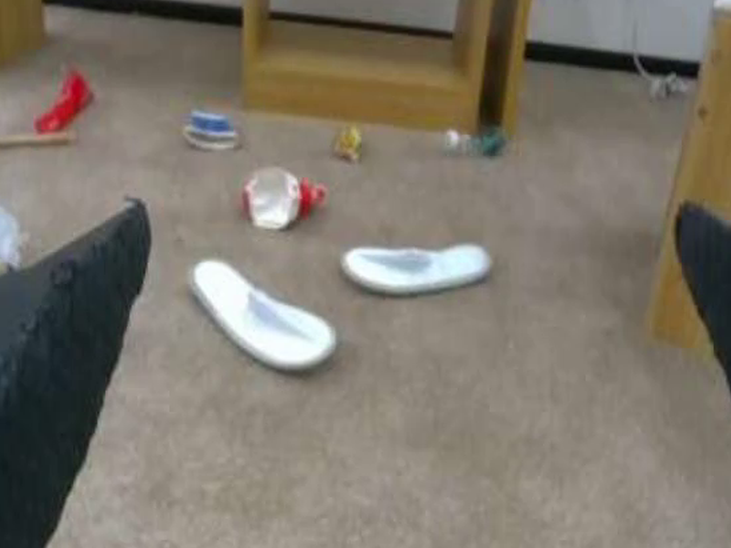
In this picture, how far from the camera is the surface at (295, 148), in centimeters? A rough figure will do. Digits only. 143
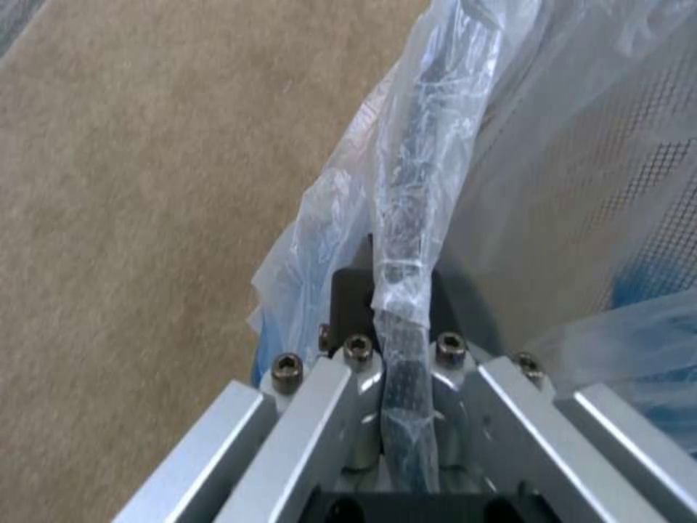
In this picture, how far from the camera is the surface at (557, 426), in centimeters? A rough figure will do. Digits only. 7
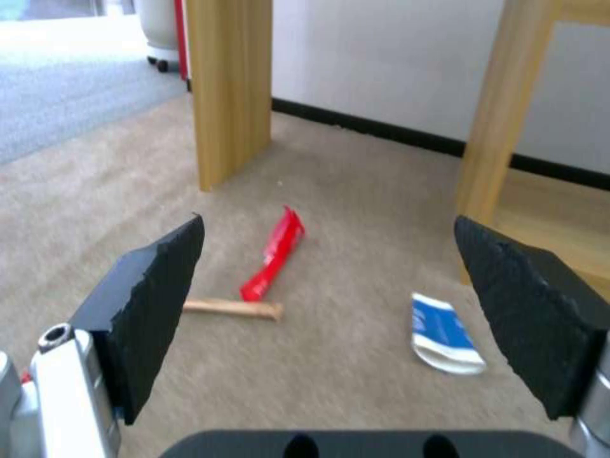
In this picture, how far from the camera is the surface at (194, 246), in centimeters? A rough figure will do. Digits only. 12
